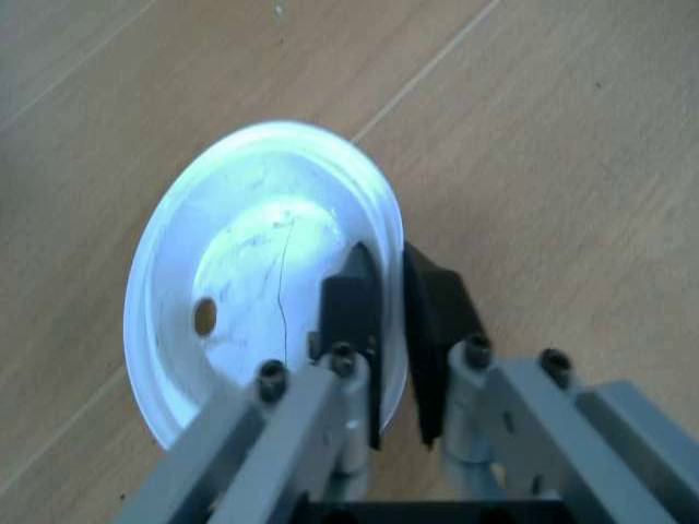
Operator: Depth estimate for the point at (470, 140), please.
Robot: It's roughly 15.3cm from the lens.
Operator: Is the point at (475, 366) less than 20cm from the camera? Reply YES or NO.
Robot: YES.
Operator: Less than 31cm between the lens and the point at (91, 93)? Reply YES or NO.
Robot: YES.
Operator: 30cm: is the point at (253, 58) farther than that from the camera? Reply YES or NO.
Robot: NO.
